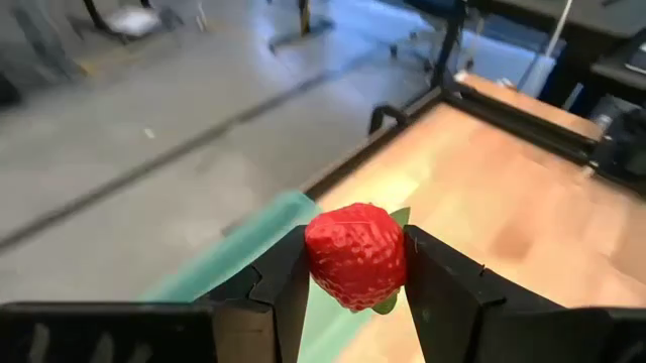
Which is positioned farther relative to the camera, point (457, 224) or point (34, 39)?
point (34, 39)

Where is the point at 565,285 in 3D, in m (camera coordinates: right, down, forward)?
(0.328, 0.137, 0.442)

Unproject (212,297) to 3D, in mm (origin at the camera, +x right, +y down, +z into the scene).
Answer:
(-21, 21, 60)

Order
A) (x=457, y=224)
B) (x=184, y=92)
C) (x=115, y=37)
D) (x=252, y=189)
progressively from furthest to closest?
1. (x=115, y=37)
2. (x=184, y=92)
3. (x=252, y=189)
4. (x=457, y=224)

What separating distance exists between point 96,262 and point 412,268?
164.6 centimetres

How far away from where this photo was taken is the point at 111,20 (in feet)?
9.370

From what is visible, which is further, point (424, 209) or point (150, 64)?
point (150, 64)

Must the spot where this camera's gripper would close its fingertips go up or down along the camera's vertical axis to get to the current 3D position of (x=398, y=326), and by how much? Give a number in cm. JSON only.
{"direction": "down", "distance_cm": 15.2}

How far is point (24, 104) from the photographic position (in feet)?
6.974

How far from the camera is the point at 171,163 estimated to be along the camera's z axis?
1.809 metres

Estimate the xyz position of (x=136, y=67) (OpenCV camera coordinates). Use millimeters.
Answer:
(-1470, -921, 2516)

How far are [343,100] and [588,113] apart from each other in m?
1.629

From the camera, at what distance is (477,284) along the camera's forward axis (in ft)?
0.218

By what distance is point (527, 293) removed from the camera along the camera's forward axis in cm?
6.3

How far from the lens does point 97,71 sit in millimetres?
2453

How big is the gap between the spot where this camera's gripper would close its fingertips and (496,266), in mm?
428

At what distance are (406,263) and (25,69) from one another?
3359 mm

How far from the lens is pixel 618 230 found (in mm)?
513

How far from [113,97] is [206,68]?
0.693 m

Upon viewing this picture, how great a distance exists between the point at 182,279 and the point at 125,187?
1.562 m

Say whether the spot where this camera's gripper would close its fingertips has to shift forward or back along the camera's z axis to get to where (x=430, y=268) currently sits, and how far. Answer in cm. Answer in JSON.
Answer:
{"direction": "back", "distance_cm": 3.0}

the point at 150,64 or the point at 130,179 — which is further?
the point at 150,64

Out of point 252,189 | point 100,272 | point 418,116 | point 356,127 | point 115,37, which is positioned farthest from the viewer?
point 115,37

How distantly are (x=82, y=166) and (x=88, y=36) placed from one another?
69.18 inches

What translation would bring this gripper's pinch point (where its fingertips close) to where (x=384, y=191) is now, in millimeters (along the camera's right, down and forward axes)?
(87, -10, 439)

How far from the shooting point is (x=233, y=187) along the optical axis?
170.6 centimetres

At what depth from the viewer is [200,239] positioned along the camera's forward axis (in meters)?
1.469
